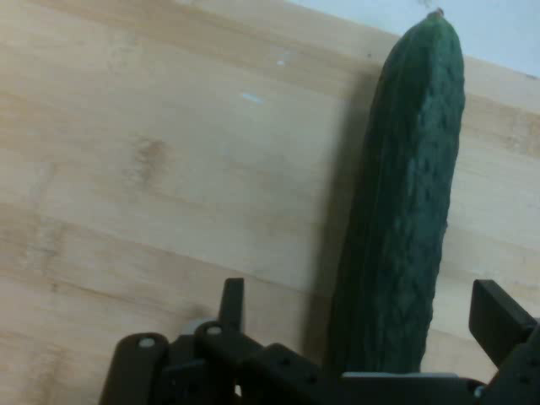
| distance to the point at x=477, y=157 minus distance to the point at x=389, y=144 | 5.4 centimetres |
| the point at x=2, y=53 depth value | 23.2 centimetres |
| range the point at x=477, y=157 to the point at x=280, y=327 | 12.7 centimetres |
| est. distance the point at x=29, y=377 to the point at x=389, y=144 | 16.4 centimetres |
| closer to camera (the point at x=361, y=291 vs the point at x=280, y=327) | the point at x=361, y=291 |
| spatial distance the point at x=2, y=53 to the point at x=361, y=291 | 18.9 centimetres |
| depth to the point at x=128, y=165 | 22.4 centimetres |
